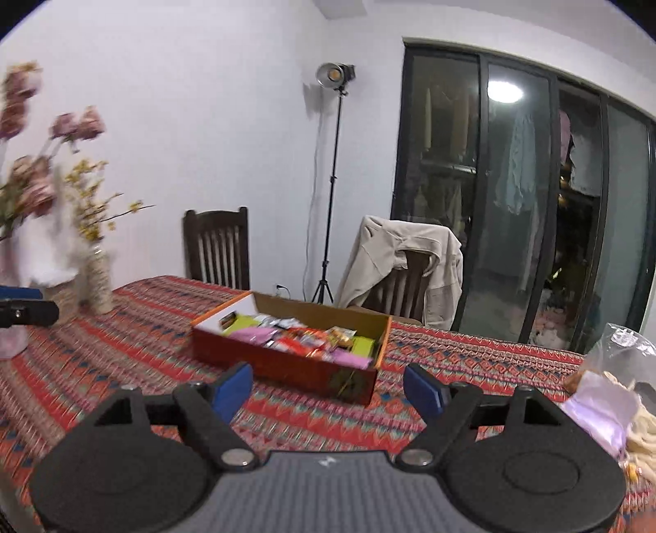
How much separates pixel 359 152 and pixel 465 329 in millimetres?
1511

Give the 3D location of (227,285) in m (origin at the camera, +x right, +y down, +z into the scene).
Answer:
(-0.450, -0.049, 1.301)

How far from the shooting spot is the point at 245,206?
1353 millimetres

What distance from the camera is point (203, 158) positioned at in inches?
40.24

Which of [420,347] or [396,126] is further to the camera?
[396,126]

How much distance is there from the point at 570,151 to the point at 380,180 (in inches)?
77.46

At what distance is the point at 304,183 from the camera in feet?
5.97

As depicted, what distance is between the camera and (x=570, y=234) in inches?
98.24

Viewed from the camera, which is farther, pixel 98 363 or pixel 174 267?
pixel 174 267

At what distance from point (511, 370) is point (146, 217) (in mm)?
1107

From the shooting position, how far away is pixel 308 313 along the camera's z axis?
0.66m

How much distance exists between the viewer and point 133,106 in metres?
0.65

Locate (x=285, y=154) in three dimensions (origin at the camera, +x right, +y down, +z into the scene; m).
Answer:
(-0.246, -0.798, 1.572)

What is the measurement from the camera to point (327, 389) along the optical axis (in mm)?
441

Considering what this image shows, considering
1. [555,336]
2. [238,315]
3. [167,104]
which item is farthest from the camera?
[555,336]

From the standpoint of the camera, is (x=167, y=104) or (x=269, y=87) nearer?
(x=167, y=104)

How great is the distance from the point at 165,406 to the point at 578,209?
3506mm

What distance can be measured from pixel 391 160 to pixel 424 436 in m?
2.04

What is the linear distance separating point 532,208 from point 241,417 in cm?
239.1

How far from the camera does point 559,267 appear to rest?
104.63 inches

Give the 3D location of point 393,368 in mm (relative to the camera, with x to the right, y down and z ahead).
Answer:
(119, 134, 549)

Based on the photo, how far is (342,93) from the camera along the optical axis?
165.0 cm

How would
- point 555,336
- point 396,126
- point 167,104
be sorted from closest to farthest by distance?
point 167,104 < point 396,126 < point 555,336
